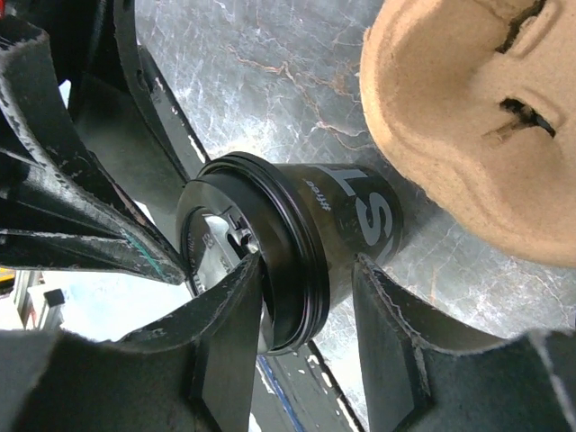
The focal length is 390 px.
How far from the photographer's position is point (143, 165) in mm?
196

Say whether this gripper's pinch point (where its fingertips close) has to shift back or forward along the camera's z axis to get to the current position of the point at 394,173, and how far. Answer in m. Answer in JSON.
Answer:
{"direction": "forward", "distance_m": 0.067}

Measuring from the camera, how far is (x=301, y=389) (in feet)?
1.009

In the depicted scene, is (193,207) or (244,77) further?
(244,77)

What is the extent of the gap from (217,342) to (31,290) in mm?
855

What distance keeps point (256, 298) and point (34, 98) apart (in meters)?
0.087

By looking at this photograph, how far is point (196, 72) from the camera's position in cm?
32.5

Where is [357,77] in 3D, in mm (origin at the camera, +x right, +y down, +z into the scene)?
(40, -79, 221)

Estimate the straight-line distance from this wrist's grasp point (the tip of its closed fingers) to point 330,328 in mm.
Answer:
141

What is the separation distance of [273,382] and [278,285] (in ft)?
0.735

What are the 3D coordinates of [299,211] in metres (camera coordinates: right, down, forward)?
(0.004, -0.001, 0.142)

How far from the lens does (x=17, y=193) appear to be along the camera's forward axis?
15.4 centimetres

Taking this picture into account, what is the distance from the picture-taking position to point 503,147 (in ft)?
0.395

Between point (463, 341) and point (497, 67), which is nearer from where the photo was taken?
point (463, 341)

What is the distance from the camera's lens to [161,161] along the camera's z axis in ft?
0.638

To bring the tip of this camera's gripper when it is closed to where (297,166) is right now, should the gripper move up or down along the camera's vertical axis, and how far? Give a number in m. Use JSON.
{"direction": "up", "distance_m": 0.040}

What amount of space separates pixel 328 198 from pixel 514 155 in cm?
7.0

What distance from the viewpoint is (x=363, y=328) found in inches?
4.36

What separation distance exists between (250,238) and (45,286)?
74.3 cm

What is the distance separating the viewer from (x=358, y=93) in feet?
0.730

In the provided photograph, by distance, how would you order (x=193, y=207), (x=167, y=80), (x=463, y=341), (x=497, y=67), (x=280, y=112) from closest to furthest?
1. (x=463, y=341)
2. (x=497, y=67)
3. (x=193, y=207)
4. (x=280, y=112)
5. (x=167, y=80)

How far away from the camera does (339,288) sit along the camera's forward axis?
15.3 cm

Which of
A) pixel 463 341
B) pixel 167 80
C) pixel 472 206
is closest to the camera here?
pixel 463 341

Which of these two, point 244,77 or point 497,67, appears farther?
point 244,77

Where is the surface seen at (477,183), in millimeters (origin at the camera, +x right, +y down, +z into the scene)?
(57, -10, 114)

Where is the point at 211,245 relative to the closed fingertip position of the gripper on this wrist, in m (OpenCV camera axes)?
(-0.040, -0.005, 0.017)

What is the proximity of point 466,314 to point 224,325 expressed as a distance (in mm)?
165
